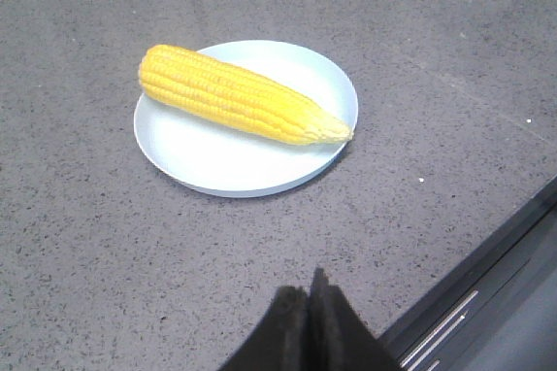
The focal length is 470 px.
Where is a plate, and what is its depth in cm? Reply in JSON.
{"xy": [214, 159], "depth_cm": 37.9}
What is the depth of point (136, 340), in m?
0.293
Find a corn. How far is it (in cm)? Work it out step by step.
Pixel: (223, 92)
Edges: (141, 65), (351, 135)
Size in the image = sqrt((351 - 141)^2 + (135 - 65)^2) = 221 px
Real size: about 17.6 cm
Depth = focal length * real size / size in the image = 470 * 17.6 / 221 = 37.4 cm
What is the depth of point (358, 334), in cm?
9.4
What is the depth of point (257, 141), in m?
0.390
